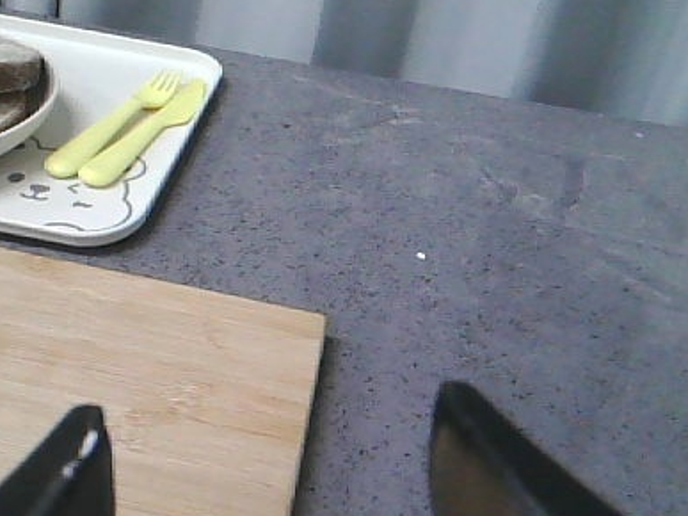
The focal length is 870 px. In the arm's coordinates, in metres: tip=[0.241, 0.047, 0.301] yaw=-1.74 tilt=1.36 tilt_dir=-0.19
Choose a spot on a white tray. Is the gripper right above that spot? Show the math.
White tray: at (8, 194)
Where the gripper would land: below the picture
Offset right in the picture ~ -0.138 m
Offset up in the picture ~ 0.351 m
Picture right, in the arm's axes = (cos(yaw), sin(yaw)) = (cos(-1.74), sin(-1.74)) = (-0.168, -0.986)
Picture up, in the arm's axes = (-sin(yaw), cos(yaw)) = (0.986, -0.168)
Move = offset right * picture right + offset up * picture up = -0.138 * (-0.168, -0.986) + 0.351 * (0.986, -0.168) = (0.369, 0.077) m
Target = tip + move = (0.241, 0.047) + (0.369, 0.077) = (0.610, 0.124) m
Length of the move = sqrt(0.369**2 + 0.077**2) = 0.377 m
Lined up (within 0.02 m)? 0.377 >= 0.02, so no
